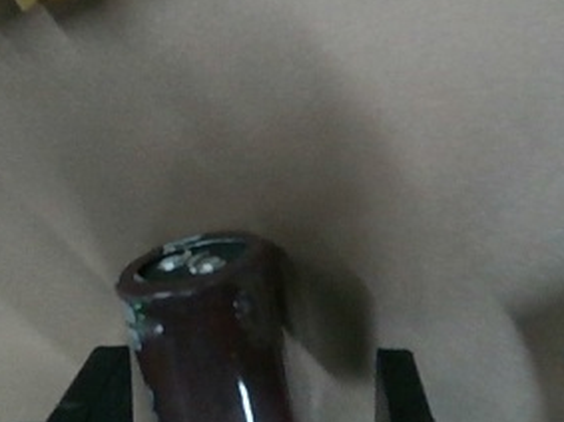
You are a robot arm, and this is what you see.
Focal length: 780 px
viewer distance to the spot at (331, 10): 14.7 centimetres.
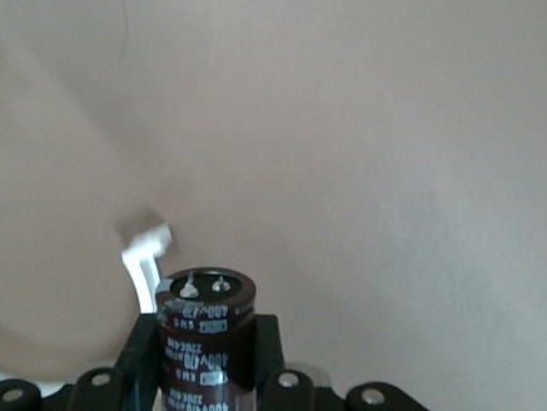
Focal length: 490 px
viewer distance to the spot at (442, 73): 27.5 centimetres.
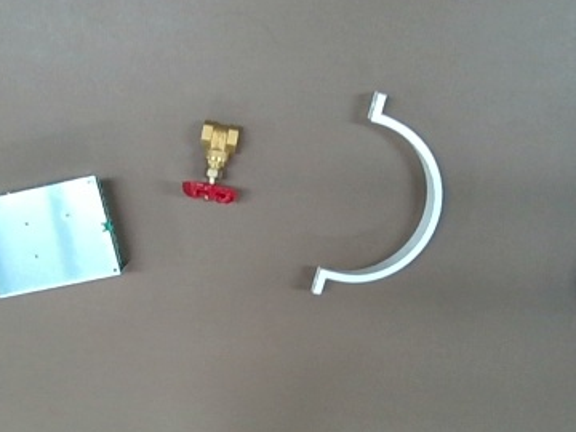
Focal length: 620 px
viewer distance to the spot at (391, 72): 59.5 centimetres.
